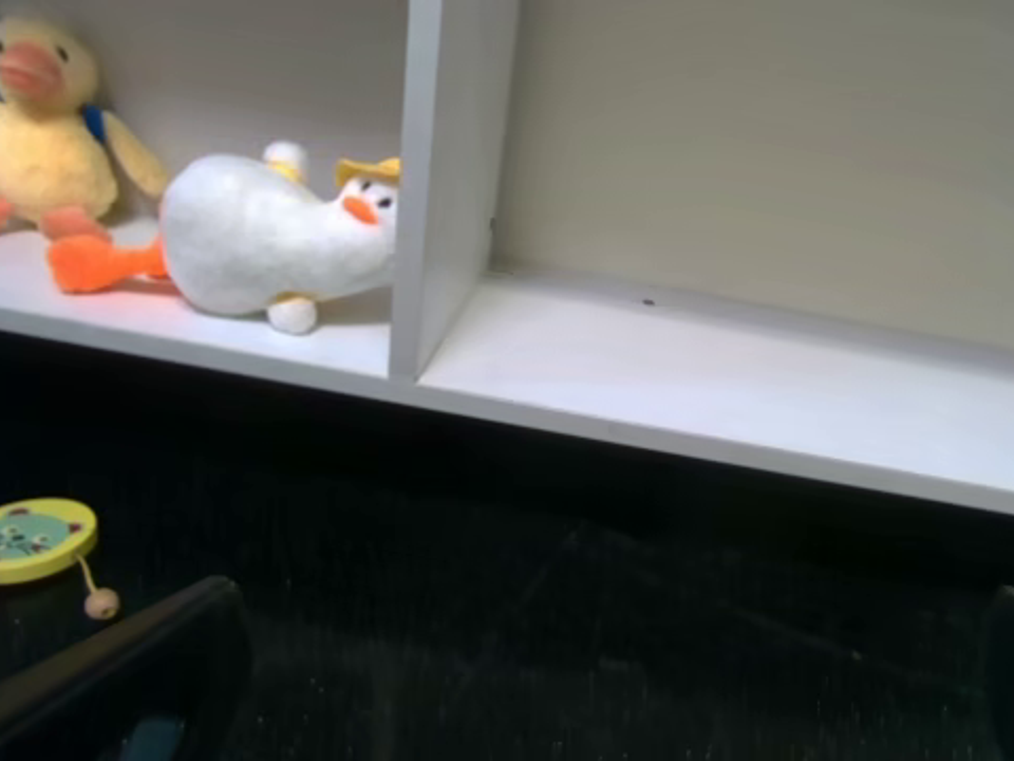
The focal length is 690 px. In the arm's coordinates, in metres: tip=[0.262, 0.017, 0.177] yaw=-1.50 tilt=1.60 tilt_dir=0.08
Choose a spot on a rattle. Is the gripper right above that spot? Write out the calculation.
Rattle: pixel (11, 548)
Going straight down, the gripper lands: below the image
Error right in the image ≈ -0.222 m
Error up in the image ≈ 0.145 m
Image right, in the arm's axes = (cos(yaw), sin(yaw)) = (cos(-1.50), sin(-1.50)) = (0.071, -0.997)
Image up, in the arm's axes = (-sin(yaw), cos(yaw)) = (0.997, 0.071)
Move = error right × image right + error up × image up = -0.222 × (0.071, -0.997) + 0.145 × (0.997, 0.071) = (0.129, 0.232) m
Goal = tip + move = (0.262, 0.017) + (0.129, 0.232) = (0.391, 0.249) m
Length of the move = √(0.129² + 0.232²) = 0.265 m
Lined up (within 0.02 m)? 0.265 ≥ 0.02, so no
